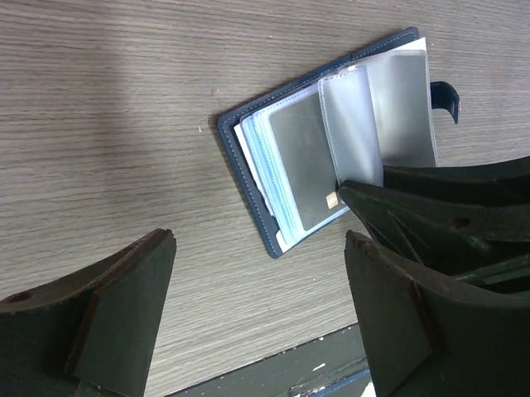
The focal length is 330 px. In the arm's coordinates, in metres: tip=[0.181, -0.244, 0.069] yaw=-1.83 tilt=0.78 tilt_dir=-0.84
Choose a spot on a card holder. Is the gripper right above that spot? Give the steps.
Card holder: pixel (445, 98)
Going straight down, the gripper lands at: (215, 210)
Offset right in the picture ~ 0.171 m
Offset up in the picture ~ 0.069 m
Picture right, in the arm's axes = (cos(yaw), sin(yaw)) = (cos(-1.83), sin(-1.83)) = (-0.256, -0.967)
Picture up, in the arm's axes = (-sin(yaw), cos(yaw)) = (0.967, -0.256)
Move = offset right * picture right + offset up * picture up = 0.171 * (-0.256, -0.967) + 0.069 * (0.967, -0.256) = (0.023, -0.183) m
New position = tip + move = (0.181, -0.244) + (0.023, -0.183) = (0.204, -0.427) m
Length of the move = sqrt(0.023**2 + (-0.183)**2) = 0.184 m
Lined up (within 0.02 m)? 0.184 >= 0.02, so no
